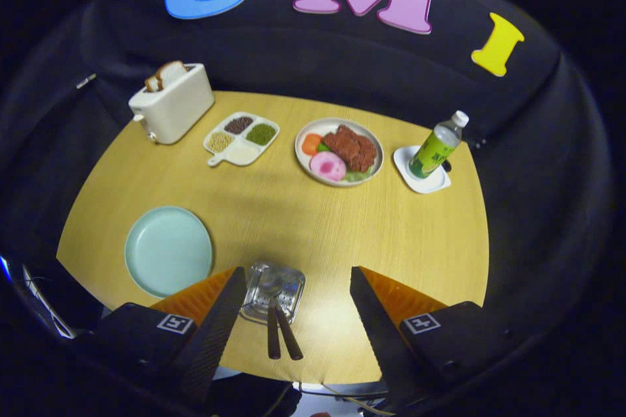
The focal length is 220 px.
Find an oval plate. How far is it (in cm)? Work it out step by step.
Pixel: (321, 126)
Endpoints: (295, 152), (383, 152)
Span in the image = 383 - 295 = 88 px
Real span ≈ 19.8 cm
Distance from the camera = focal length × real span / span in the image = 220 × 19.8 / 88 = 49.5 cm
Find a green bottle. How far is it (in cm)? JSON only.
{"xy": [442, 143], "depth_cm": 31.1}
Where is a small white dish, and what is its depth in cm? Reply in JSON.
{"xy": [436, 182], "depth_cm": 42.4}
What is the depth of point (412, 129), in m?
0.53
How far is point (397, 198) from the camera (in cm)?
41.3
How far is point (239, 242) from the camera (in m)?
0.36
